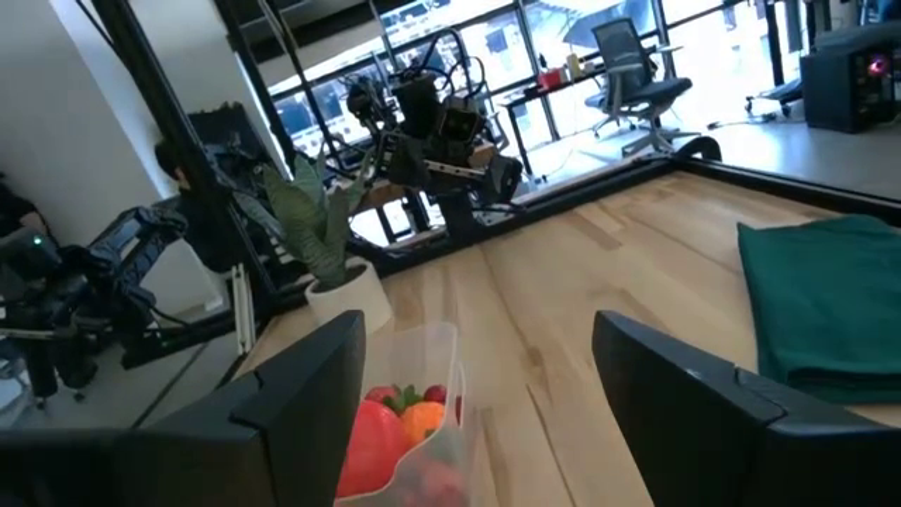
Would moving the gripper 10 cm in its pointing direction leave it still before the dark green cloth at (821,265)?
yes

How far should you strafe to line up with the dark green cloth, in centimetres? Use signs: + is right.
+29.9

